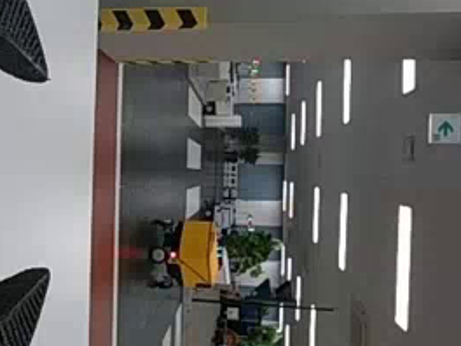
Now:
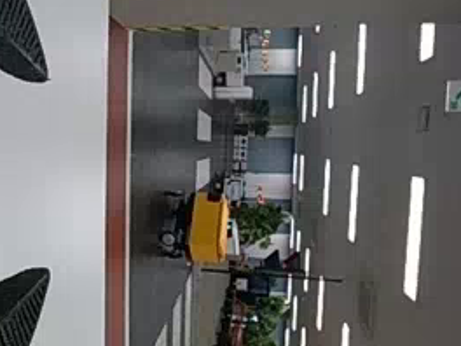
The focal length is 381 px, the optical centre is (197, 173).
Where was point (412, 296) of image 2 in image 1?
[404, 325]
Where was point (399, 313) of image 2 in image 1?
[391, 342]
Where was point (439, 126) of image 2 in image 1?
[423, 156]
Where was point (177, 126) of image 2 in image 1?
[167, 154]
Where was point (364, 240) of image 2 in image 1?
[354, 268]
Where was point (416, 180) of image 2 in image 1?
[403, 209]
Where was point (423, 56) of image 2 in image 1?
[405, 90]
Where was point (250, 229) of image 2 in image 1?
[240, 257]
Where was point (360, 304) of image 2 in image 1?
[352, 334]
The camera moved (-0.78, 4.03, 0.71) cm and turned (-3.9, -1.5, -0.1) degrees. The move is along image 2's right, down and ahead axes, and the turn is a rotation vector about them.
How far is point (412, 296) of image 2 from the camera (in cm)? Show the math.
Same point in image 1: (404, 325)
Lens distortion: small
Without the rotation = (404, 325) rotated by (3.9, 1.5, 0.1) degrees = (412, 298)
Parallax in y = 298 - 296 = 2 px, too small to triangulate
Estimated depth ~ 384.4 cm
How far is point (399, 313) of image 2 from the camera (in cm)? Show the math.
Same point in image 1: (391, 342)
Lens distortion: small
Without the rotation = (391, 342) rotated by (3.9, 1.5, 0.1) degrees = (398, 314)
Parallax in x = 398 - 399 = -1 px, too small to triangulate
Estimated depth ~ 426.3 cm
